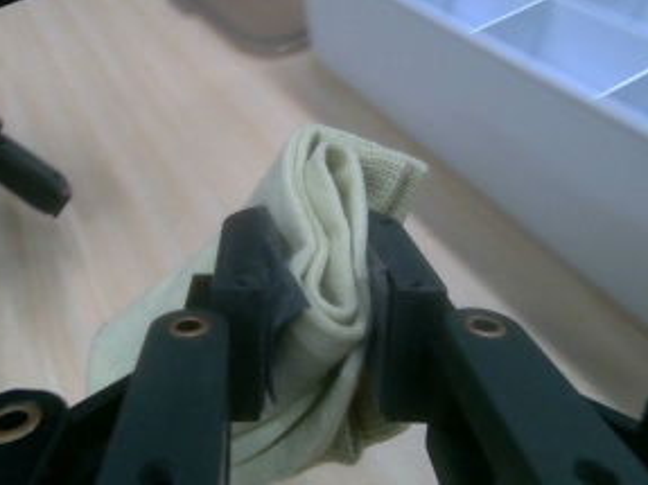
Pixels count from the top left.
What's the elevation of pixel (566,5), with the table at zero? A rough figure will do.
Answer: about 5cm
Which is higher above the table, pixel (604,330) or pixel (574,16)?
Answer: pixel (574,16)
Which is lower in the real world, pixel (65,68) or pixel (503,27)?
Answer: pixel (65,68)
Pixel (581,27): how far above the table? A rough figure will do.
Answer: about 4cm
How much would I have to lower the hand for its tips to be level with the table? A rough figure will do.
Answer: about 9cm
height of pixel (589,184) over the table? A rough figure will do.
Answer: about 5cm
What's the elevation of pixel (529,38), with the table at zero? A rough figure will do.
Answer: about 3cm
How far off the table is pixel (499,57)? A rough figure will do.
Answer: about 8cm
